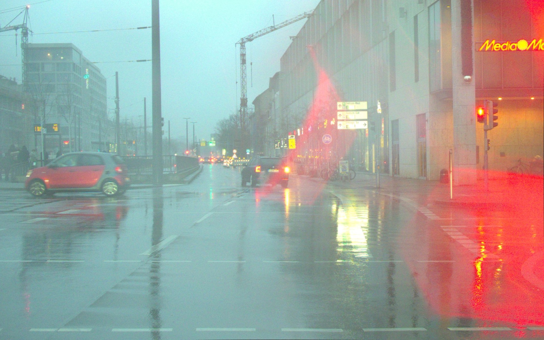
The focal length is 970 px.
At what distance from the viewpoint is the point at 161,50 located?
1800 inches

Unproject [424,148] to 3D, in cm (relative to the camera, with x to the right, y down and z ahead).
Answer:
(864, -98, 5441)

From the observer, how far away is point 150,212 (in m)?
33.2

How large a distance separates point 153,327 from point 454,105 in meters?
44.2

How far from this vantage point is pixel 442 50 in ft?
184

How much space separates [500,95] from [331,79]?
1147 centimetres

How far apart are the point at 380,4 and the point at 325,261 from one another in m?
15.1

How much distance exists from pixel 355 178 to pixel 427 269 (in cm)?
664

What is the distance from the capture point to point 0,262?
1270cm

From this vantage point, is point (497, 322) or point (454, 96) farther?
point (454, 96)

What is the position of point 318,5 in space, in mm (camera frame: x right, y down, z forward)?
(2811, -9246, 56204)

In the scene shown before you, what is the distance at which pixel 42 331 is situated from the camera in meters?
7.99

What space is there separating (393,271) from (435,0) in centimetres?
1578

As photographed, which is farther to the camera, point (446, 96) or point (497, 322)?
point (446, 96)

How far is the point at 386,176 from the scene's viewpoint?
5666 cm

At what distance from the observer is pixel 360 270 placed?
5668 centimetres

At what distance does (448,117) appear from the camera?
50.8 m

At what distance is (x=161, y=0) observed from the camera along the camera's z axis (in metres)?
45.6

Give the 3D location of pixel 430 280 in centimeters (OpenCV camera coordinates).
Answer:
(865, 613, 5235)

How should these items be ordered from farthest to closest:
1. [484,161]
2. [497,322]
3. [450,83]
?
[450,83] → [484,161] → [497,322]

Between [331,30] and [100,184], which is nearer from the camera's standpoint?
[100,184]

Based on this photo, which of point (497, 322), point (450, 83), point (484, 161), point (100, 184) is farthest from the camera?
point (450, 83)

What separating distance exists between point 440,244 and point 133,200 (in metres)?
22.7
